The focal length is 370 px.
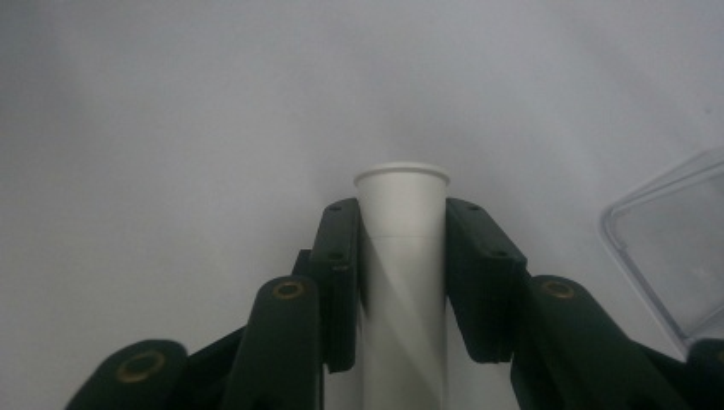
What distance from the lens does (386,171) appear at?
0.263 feet

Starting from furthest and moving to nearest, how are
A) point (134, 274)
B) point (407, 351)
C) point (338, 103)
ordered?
point (338, 103) → point (134, 274) → point (407, 351)

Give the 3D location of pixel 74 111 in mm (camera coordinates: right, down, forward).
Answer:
(-93, -30, 119)

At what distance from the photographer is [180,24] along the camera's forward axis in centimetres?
13.2

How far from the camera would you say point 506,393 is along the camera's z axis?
0.104 m

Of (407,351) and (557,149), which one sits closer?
(407,351)

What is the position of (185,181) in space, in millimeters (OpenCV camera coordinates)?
(-55, -7, 115)

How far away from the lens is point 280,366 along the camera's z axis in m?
0.048

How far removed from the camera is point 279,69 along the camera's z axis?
129 millimetres

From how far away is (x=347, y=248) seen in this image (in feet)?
0.229

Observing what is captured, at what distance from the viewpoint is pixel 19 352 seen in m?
0.098

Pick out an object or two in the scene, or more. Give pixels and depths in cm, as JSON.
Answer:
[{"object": "white tube", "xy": [402, 257], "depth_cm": 7.6}]

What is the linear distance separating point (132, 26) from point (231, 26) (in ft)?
0.112

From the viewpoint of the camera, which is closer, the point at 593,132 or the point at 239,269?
the point at 239,269

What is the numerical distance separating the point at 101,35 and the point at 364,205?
11.7 cm

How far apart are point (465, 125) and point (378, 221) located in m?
0.066

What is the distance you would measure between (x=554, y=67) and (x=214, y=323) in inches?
5.73

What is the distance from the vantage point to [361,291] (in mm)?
80
